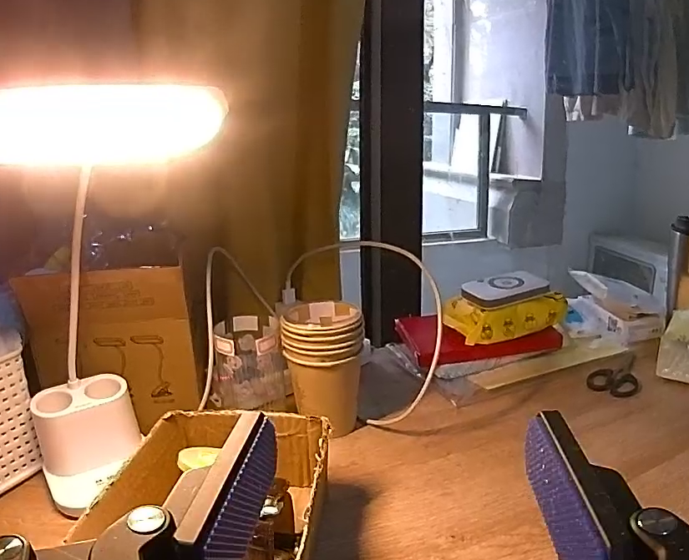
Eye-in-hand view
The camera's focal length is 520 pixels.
### Could you estimate how far pixel column 585, row 278 is from the camera? Roughly is fine. Answer in a sentence.
Pixel column 585, row 278 appears at a camera distance of 0.66 m.

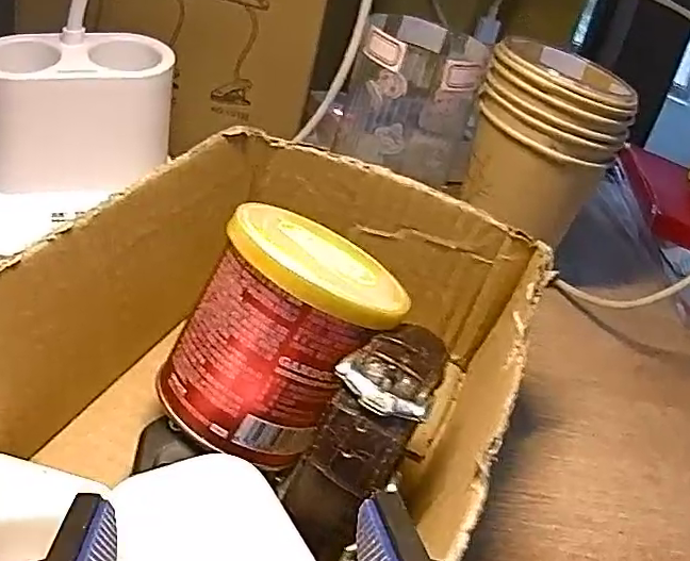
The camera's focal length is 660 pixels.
### Could you estimate how far pixel column 264, row 279 is from the camera? Roughly is fine. Answer in a sentence.
Pixel column 264, row 279 appears at a camera distance of 0.17 m.

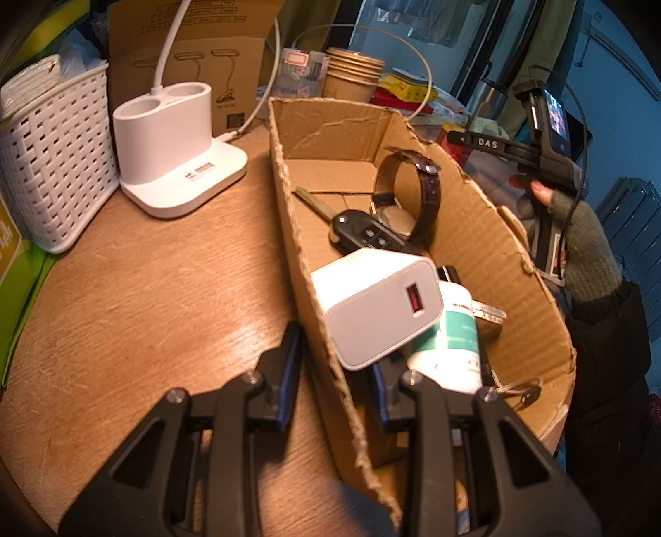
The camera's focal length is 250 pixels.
### Could you estimate how far pixel column 399, row 62 is from the camera? Roughly is fine. Answer in a sentence.
Pixel column 399, row 62 appears at a camera distance of 1.79 m.

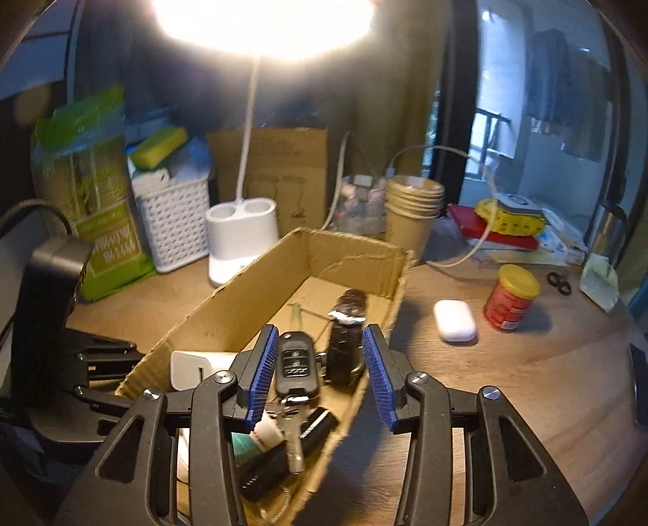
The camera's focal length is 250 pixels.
### Could you estimate how far pixel column 357, row 342 is from the camera? Roughly is fine. Answer in a sentence.
Pixel column 357, row 342 appears at a camera distance of 0.17 m.

